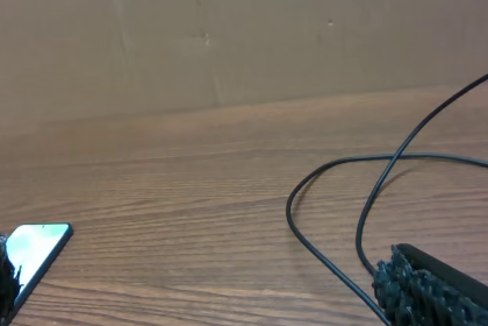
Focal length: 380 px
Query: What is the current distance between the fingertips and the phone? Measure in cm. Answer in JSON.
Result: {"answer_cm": 37.1}
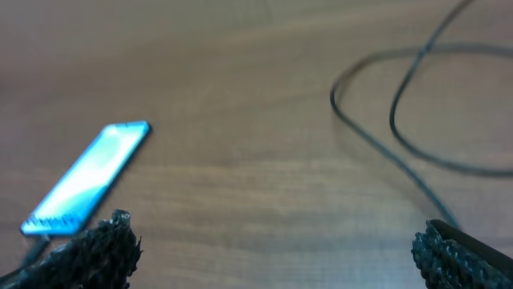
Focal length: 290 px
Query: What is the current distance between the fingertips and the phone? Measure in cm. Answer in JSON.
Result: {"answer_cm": 30.4}
